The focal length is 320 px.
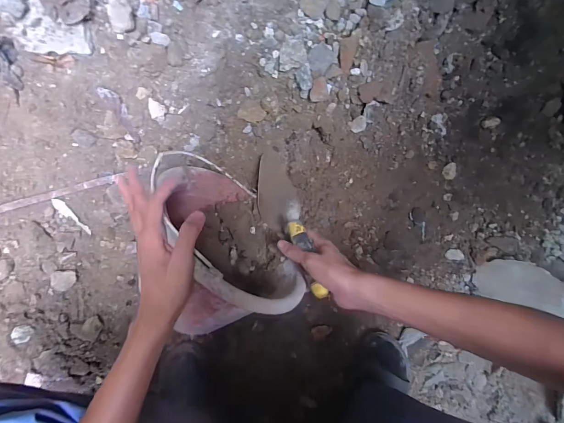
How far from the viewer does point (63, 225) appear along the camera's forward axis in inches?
22.50

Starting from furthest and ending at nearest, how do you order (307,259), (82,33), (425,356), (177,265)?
1. (425,356)
2. (82,33)
3. (307,259)
4. (177,265)

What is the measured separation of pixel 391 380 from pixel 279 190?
0.404m

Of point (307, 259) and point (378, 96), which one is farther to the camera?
point (378, 96)

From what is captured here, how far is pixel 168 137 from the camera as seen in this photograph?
1.888ft

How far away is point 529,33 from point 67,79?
3.039 ft

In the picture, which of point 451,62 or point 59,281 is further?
point 451,62

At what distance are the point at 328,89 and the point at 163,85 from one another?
289 millimetres

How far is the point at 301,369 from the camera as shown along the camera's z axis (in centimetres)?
60.9

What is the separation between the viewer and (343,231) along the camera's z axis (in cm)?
63.0

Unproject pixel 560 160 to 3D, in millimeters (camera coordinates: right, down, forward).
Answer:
(602, -110, 700)

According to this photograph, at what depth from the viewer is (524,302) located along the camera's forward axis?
24.23 inches

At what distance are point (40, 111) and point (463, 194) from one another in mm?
800

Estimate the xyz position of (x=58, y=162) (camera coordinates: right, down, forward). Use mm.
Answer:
(-367, -80, 533)

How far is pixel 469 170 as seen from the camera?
71.1cm

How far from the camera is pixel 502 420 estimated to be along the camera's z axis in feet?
2.005

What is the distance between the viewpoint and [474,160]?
0.715 m

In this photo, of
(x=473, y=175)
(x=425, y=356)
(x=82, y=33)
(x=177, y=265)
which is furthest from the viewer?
(x=473, y=175)

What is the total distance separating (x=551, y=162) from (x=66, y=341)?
102.4 cm

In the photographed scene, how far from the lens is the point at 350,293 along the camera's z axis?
1.356 feet

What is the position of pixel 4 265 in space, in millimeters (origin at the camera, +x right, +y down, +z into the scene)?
(-476, 93, 556)

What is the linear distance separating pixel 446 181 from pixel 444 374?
0.389 metres
